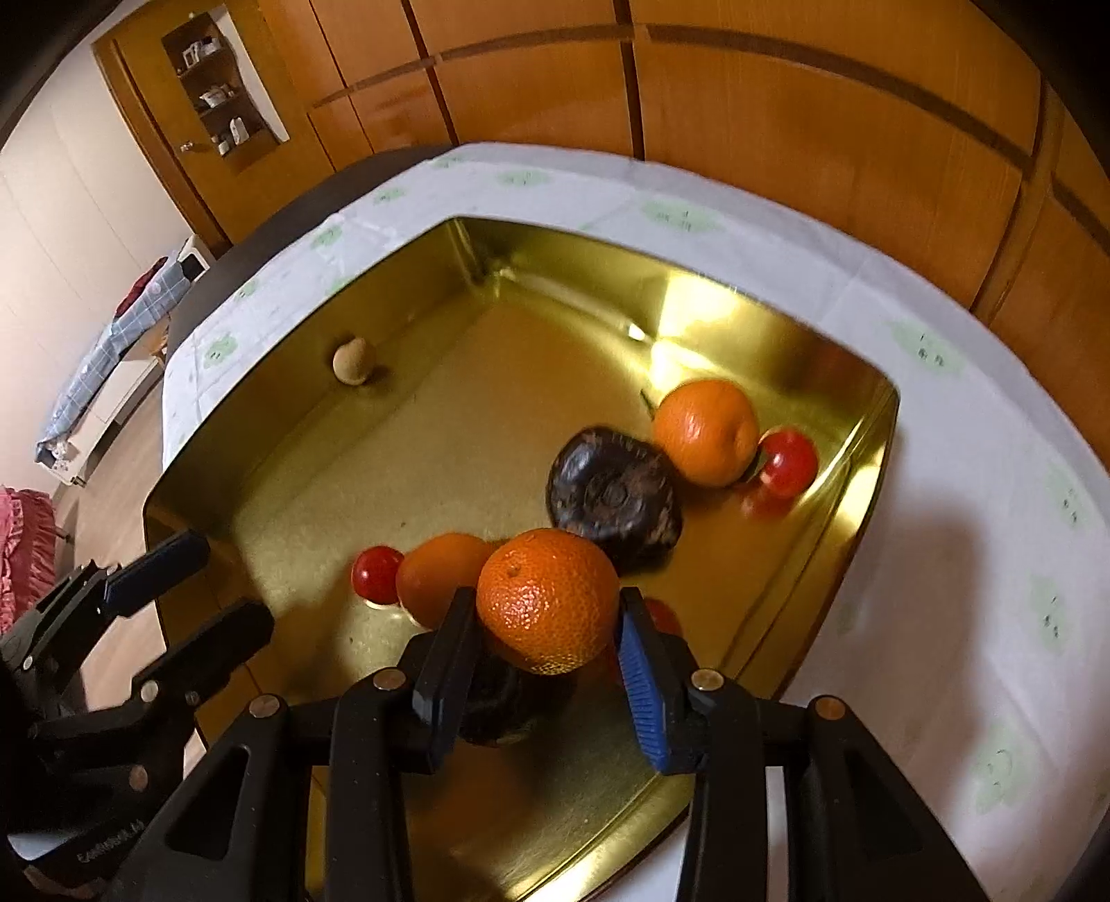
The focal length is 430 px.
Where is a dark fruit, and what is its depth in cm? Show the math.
Position in the image: (610, 486)
Edge pixels: (559, 452), (678, 540)
Apparent size = √((678 − 559)² + (540 − 452)²) = 148 px
Physical size ≈ 5.1 cm
Depth = focal length × physical size ÷ apparent size = 430 × 5.1 ÷ 148 = 14.8 cm
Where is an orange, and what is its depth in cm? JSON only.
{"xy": [549, 587], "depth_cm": 9.9}
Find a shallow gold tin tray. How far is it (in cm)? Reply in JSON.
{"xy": [514, 336], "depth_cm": 23.5}
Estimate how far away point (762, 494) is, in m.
0.166
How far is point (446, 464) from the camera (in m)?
0.202
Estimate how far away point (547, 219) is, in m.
0.302
